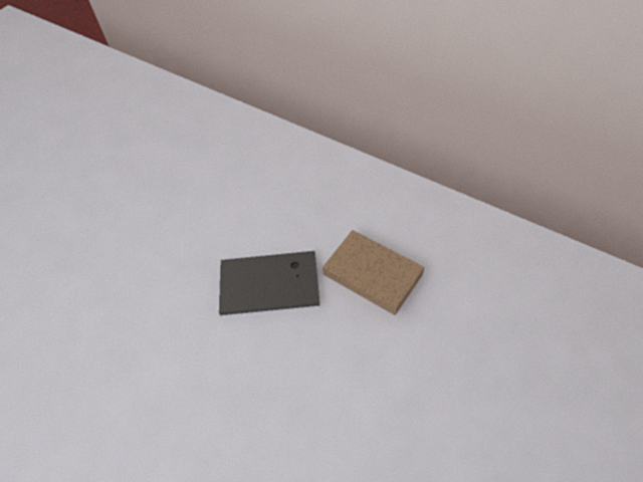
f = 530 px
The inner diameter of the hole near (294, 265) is 1.3 centimetres.
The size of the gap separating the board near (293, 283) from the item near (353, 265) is 0.8 centimetres.
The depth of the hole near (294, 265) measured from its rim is 0.6 centimetres.
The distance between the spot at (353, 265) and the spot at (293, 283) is 8.9 centimetres.
